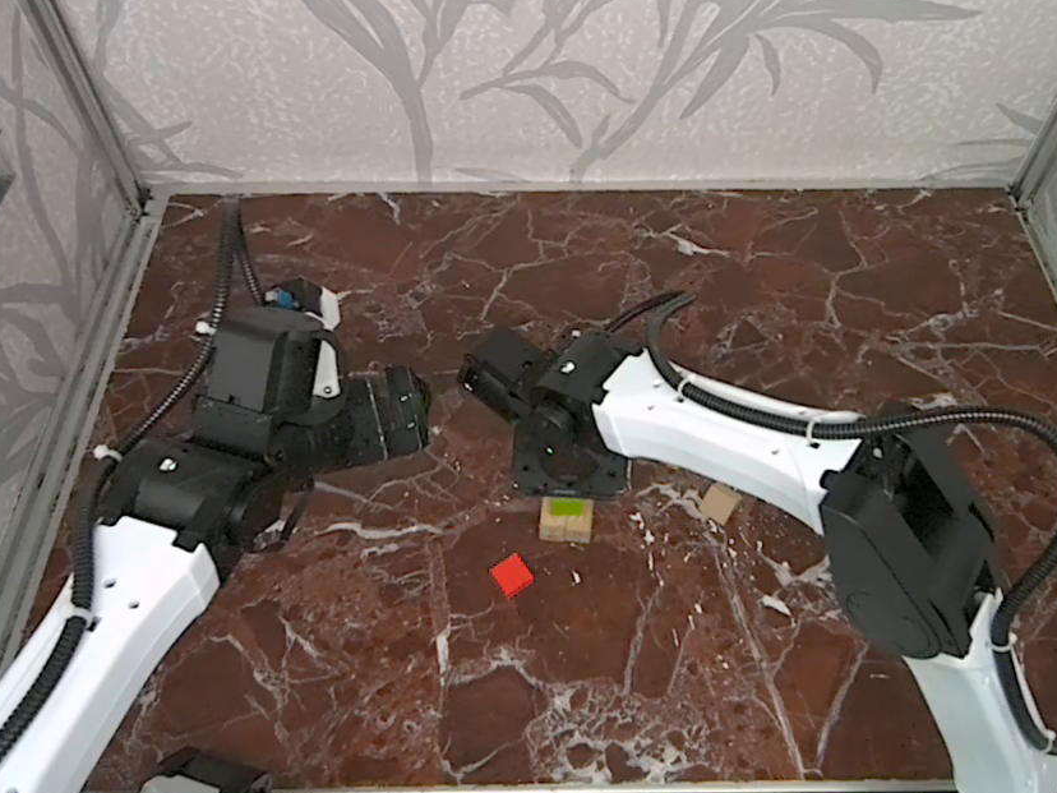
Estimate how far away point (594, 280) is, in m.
1.145
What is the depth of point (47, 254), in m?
1.092
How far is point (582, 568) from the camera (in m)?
0.914
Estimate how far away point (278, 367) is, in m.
0.589
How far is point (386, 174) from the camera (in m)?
1.271
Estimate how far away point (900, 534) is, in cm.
52.4
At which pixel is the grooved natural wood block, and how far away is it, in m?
(559, 519), 0.913 m
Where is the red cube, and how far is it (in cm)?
(512, 572), 89.8 cm
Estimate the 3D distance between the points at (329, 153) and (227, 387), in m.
0.708
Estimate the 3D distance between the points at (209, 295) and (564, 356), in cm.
61.2
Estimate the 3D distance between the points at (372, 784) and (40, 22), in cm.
85.4
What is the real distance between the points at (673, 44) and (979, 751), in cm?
78.6
